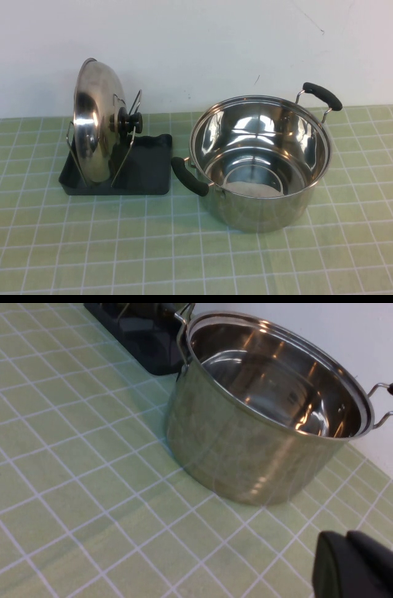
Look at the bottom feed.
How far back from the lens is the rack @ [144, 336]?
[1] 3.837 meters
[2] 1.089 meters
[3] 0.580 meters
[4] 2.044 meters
3
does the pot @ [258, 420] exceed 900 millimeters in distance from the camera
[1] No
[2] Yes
1
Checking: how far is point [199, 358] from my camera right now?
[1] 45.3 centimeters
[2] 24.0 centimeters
1
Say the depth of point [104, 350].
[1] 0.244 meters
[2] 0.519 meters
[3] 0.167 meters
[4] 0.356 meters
2
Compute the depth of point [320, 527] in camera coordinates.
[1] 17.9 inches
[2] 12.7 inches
1
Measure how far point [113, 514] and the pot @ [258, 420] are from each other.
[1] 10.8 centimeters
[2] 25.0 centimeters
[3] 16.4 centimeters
3
